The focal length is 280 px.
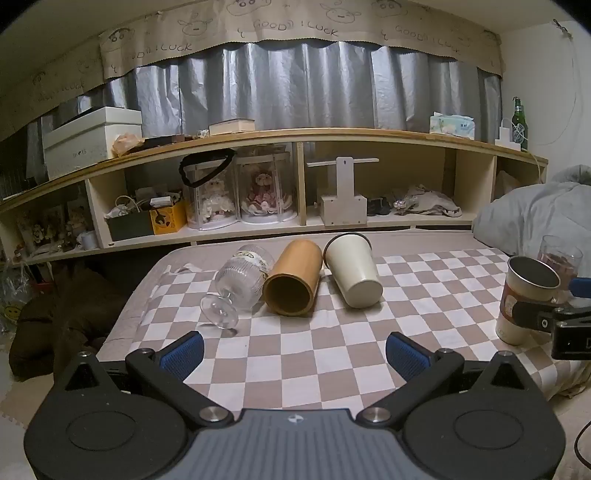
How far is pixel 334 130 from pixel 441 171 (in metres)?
0.600

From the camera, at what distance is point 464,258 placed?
494mm

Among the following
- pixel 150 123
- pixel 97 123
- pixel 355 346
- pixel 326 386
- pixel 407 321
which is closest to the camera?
pixel 326 386

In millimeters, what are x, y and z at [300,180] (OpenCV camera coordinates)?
(17, -249, 748)

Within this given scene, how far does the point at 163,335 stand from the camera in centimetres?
35.2

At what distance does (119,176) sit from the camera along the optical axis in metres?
0.872

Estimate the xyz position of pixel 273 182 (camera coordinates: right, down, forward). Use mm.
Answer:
(-63, -266, 816)

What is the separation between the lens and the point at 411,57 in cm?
81.8

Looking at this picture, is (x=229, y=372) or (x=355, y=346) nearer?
(x=229, y=372)

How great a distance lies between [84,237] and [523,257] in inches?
46.68

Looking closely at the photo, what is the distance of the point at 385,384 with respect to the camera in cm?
26.8

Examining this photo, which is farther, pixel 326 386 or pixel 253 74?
pixel 253 74

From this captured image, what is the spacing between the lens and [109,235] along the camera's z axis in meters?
0.820

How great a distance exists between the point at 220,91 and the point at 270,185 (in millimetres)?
465

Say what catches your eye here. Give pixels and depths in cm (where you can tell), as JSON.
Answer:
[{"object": "bamboo cup", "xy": [293, 277]}, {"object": "checkered cloth", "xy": [332, 354], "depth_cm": 31.6}, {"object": "long wooden shelf", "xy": [295, 136], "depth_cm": 68.4}, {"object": "clear tumbler", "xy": [559, 262]}, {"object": "brown sleeve", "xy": [524, 299], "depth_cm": 24.6}, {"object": "ribbed stemmed glass", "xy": [236, 286]}]

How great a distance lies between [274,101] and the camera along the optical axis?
0.910 m

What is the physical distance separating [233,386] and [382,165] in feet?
3.135

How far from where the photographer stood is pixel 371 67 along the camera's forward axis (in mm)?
852
